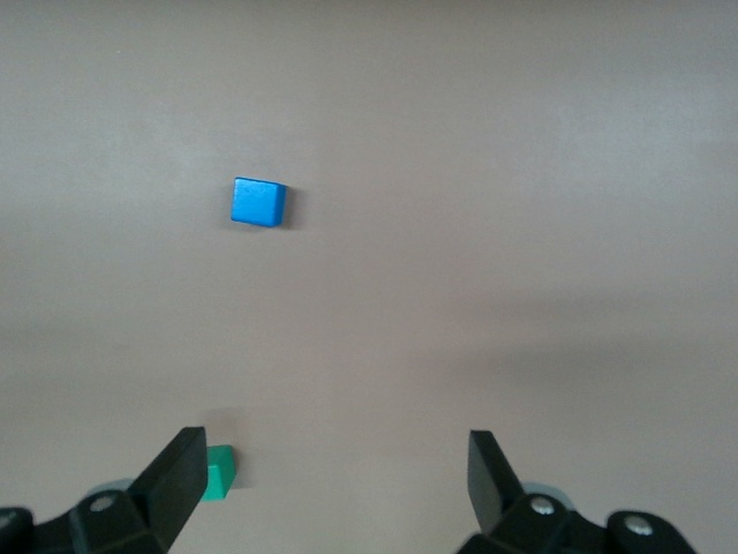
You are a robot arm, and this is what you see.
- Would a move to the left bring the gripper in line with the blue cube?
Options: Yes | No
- Yes
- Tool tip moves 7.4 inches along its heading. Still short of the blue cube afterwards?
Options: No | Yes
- Yes
